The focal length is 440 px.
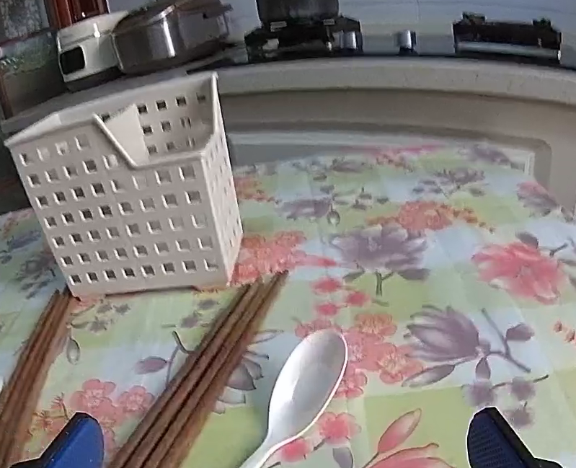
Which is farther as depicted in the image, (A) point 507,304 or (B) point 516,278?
(B) point 516,278

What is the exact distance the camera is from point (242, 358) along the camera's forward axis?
264 millimetres

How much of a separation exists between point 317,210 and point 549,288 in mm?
226

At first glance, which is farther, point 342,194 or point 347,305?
point 342,194

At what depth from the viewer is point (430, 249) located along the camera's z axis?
1.129 ft

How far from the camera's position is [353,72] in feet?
2.181

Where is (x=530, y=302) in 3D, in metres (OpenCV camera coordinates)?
(0.167, 0.042, 0.271)

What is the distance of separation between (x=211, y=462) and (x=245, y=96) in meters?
0.706

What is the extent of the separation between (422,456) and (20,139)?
0.321 m

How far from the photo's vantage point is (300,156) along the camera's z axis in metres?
0.815

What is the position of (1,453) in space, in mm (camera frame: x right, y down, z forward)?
(-174, 125, 202)

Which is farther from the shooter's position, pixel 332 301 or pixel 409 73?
pixel 409 73

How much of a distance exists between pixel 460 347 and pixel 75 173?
0.280 m

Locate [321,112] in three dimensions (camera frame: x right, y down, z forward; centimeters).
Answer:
(5.8, -21.0, 74.6)

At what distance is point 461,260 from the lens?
12.77 inches

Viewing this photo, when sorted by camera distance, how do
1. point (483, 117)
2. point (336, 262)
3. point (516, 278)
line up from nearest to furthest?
point (516, 278) < point (336, 262) < point (483, 117)

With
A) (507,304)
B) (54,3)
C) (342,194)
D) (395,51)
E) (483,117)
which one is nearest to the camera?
(507,304)

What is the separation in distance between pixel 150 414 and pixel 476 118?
24.05 inches

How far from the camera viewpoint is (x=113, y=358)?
278 millimetres

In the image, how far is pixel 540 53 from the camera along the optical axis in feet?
2.228

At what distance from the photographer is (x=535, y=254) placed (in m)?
0.319

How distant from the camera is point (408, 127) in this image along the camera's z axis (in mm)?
694

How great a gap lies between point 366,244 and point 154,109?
205 millimetres
